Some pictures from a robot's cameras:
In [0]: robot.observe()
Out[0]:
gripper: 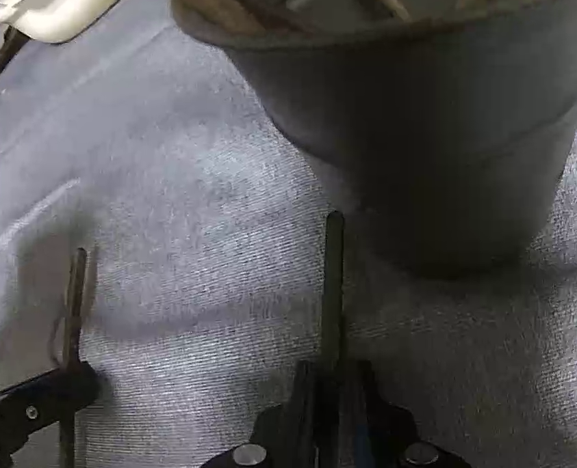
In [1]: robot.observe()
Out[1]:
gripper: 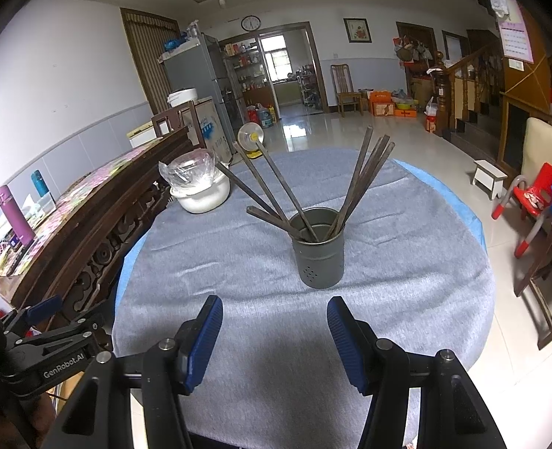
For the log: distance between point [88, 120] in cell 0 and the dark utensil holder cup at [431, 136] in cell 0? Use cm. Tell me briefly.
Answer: Best guess: 25.7 cm.
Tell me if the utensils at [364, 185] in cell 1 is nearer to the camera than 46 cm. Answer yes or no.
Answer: Yes
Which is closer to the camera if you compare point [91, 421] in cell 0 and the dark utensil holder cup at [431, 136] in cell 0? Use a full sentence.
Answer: The dark utensil holder cup at [431, 136] in cell 0 sits closer.
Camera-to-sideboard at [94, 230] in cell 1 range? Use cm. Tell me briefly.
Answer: It's about 43.8 cm away.
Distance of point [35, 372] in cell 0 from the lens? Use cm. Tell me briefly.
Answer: It's 18.4 cm away.
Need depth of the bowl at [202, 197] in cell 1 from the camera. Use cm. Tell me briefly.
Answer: Close to 56.6 cm.
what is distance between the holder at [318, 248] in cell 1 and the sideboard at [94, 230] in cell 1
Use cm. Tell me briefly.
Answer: It comes to 53.1 cm.
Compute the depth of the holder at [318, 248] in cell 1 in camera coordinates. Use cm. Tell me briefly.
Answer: Close to 28.1 cm.
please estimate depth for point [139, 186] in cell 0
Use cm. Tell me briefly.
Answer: It's roughly 19.8 cm from the lens.
